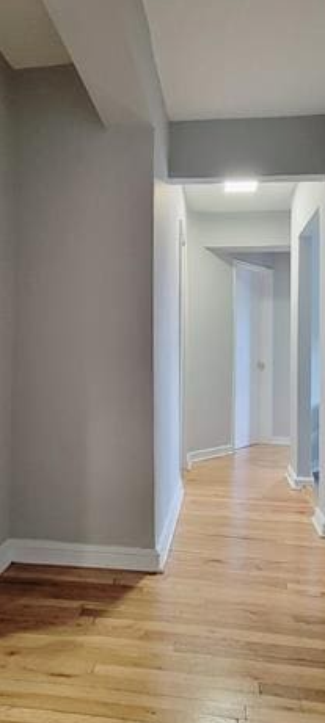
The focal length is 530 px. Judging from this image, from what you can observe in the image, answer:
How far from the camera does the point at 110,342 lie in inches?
108

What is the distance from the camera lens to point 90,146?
8.83ft

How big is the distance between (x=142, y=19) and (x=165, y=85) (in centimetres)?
68

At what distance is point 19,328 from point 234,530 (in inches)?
71.3

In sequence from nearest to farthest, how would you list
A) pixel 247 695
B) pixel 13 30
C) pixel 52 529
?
pixel 247 695 → pixel 13 30 → pixel 52 529

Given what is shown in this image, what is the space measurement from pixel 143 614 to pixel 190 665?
16.1 inches

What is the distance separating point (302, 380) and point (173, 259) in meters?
1.63

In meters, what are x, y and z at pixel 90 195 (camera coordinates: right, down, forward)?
(-0.37, -0.86, 2.71)

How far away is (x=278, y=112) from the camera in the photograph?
3.20 metres

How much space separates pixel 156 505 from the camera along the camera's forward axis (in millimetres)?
2761

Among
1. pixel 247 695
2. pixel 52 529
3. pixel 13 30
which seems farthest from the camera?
pixel 52 529

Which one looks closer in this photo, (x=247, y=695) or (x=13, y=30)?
(x=247, y=695)

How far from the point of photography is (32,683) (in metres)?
1.80

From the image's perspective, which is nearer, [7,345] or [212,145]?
[7,345]

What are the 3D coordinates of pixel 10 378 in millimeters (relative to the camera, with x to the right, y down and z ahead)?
(-801, 88, 2778)

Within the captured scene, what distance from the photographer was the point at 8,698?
172 centimetres

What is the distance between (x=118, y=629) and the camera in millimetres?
2144

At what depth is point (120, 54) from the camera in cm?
201

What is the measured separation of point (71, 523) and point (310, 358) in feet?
8.51

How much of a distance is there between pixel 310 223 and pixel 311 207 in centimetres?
17

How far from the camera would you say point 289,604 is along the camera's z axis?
95.0 inches

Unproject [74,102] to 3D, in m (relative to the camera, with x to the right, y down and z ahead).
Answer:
(-0.45, -1.33, 2.69)

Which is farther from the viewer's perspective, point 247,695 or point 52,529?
point 52,529
